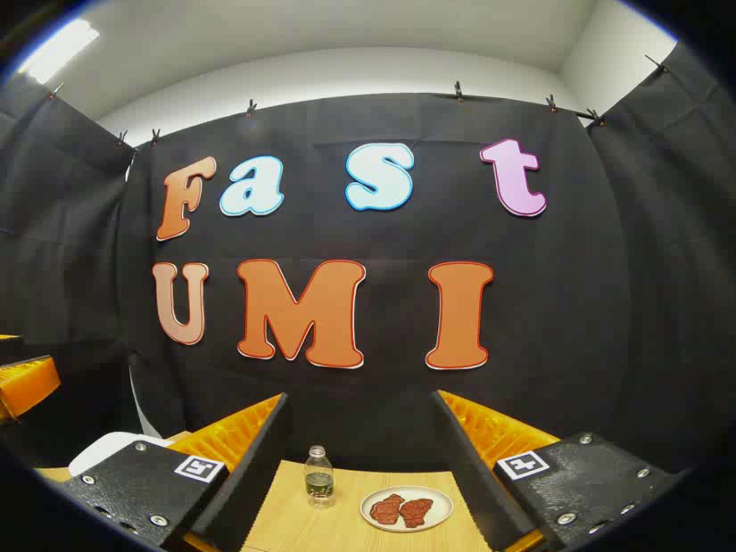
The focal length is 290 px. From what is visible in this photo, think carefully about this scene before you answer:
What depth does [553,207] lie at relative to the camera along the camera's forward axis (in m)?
0.669

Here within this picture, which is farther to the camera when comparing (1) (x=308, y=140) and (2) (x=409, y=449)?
(1) (x=308, y=140)

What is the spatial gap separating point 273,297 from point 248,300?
7.9 centimetres

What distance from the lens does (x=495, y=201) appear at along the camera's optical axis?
691 mm

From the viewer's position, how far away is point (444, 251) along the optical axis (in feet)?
2.258

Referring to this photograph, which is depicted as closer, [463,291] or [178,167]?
[463,291]

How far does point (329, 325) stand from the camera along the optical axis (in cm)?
69.6

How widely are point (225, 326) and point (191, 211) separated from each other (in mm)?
441

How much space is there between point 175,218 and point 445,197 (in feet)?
2.791

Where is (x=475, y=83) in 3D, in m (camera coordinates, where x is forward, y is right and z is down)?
(0.841, 0.445, -0.878)

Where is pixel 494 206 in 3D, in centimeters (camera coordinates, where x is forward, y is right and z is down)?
(68.9, 34.0, -20.8)

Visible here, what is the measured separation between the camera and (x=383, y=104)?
773 millimetres

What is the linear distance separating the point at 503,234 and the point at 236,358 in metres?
0.823

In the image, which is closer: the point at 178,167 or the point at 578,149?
the point at 578,149

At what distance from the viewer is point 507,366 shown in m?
0.632

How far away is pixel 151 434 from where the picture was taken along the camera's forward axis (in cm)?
69.7

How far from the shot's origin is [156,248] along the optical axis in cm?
79.0

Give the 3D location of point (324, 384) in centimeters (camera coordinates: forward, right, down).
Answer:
(68.6, -11.1, 32.1)

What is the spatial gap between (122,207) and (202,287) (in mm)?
489

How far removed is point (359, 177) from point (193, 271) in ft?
1.939

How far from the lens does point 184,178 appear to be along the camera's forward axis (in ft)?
2.588
